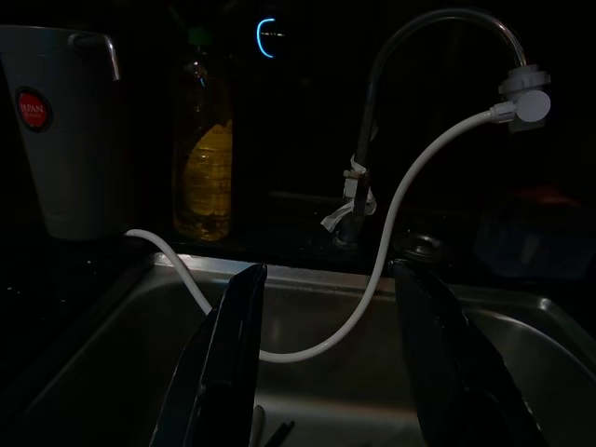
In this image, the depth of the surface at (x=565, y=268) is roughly 47.0 centimetres.
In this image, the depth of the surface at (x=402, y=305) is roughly 10.0 centimetres.
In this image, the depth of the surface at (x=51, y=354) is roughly 30.8 centimetres.
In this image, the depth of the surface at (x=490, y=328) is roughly 45.3 centimetres.
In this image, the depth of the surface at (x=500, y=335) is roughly 44.9 centimetres.
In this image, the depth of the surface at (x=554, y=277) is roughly 47.4 centimetres.
